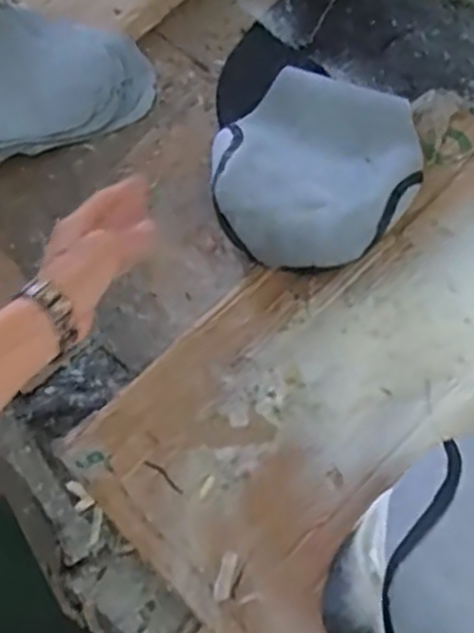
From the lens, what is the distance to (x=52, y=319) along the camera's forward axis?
52.8 centimetres

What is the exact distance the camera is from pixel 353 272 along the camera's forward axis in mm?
744

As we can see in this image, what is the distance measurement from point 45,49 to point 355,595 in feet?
2.06

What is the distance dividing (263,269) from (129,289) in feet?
0.44

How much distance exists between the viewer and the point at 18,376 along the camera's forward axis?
523 millimetres

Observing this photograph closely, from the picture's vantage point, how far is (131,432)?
693 mm

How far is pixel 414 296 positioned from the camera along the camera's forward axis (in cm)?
74.0

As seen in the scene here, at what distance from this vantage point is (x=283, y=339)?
2.359ft

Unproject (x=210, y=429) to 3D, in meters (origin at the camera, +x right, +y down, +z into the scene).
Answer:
(-0.024, 0.101, 0.694)

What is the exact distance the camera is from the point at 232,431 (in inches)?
27.30

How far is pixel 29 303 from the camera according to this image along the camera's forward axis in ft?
1.70

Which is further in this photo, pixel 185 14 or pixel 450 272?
pixel 185 14

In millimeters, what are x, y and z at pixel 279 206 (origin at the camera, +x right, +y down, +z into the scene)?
(39, -103, 706)

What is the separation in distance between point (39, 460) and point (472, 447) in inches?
15.82

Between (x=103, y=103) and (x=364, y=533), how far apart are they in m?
0.51

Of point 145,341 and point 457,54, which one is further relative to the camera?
point 457,54

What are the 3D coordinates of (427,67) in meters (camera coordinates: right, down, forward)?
(0.217, -0.283, 0.849)

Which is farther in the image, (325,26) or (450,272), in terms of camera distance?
(325,26)

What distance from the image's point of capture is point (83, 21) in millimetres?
842

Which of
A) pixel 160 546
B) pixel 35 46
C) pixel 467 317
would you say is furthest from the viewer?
pixel 35 46

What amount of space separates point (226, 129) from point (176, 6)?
0.621 feet

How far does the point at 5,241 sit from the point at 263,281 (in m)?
0.27

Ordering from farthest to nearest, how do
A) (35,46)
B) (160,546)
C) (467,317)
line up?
(35,46) > (467,317) > (160,546)
